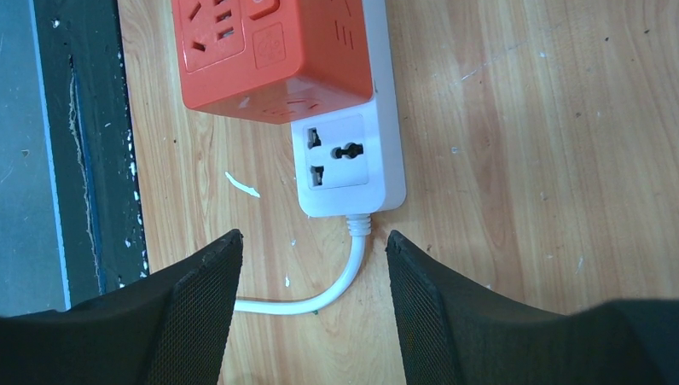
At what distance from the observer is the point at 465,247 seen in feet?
0.61

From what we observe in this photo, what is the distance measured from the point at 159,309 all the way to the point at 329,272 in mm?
152

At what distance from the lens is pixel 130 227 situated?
30.5cm

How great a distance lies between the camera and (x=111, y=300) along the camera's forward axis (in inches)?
3.00

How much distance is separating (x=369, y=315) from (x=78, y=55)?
0.34m

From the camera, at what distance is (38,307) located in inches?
14.71

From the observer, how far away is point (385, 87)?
184mm

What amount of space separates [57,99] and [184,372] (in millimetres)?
370

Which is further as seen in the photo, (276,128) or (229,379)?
(229,379)

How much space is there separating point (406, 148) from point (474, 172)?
0.04 metres

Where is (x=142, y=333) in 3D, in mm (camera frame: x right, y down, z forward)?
(-37, 27, 68)

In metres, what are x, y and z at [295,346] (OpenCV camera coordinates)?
(-0.028, 0.099, 0.235)

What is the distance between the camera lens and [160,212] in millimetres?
287

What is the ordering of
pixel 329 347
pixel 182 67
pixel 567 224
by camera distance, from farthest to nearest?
pixel 329 347 > pixel 567 224 > pixel 182 67

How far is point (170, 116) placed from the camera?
10.94 inches

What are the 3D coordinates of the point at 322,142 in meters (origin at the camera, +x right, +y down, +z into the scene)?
(-0.009, -0.025, 0.185)

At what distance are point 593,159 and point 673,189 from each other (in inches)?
1.16

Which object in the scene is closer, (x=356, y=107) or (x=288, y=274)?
(x=356, y=107)

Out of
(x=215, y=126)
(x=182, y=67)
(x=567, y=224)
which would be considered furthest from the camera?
(x=215, y=126)

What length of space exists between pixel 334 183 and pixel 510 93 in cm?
9.3

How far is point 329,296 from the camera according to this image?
0.706 feet

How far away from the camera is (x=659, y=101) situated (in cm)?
15.0

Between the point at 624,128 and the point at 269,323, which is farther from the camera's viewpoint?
the point at 269,323
